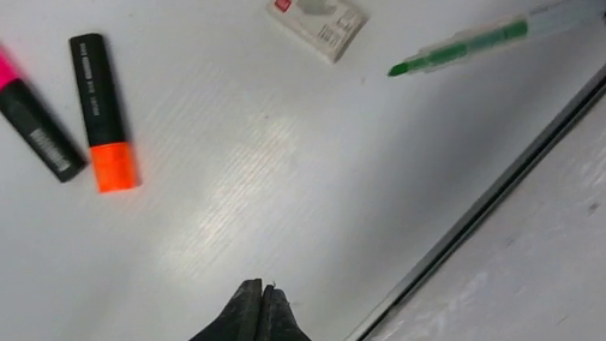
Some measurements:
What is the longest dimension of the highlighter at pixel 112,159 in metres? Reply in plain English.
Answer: Approximately 0.104 m.
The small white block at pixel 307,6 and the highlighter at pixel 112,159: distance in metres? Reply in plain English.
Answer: That's roughly 0.161 m.
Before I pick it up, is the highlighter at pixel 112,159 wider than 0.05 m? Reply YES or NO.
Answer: NO
